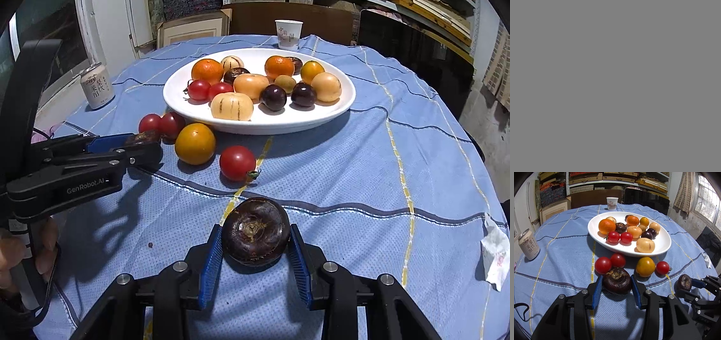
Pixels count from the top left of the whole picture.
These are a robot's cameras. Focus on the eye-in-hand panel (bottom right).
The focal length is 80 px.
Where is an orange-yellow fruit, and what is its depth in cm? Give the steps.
Position in the image: (645, 267)
Endpoints: (638, 274), (652, 259)
Span in pixels = sqrt((652 - 638)^2 + (274 - 259)^2) = 21 px
Physical span ≈ 3.6 cm
Depth = focal length * physical span / span in pixels = 80 * 3.6 / 21 = 13.7 cm
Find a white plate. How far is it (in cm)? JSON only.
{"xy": [663, 239], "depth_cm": 22.1}
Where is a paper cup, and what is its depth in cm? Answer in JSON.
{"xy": [612, 203], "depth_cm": 39.9}
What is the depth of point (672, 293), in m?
0.120
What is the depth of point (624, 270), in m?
0.120
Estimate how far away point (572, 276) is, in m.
0.135
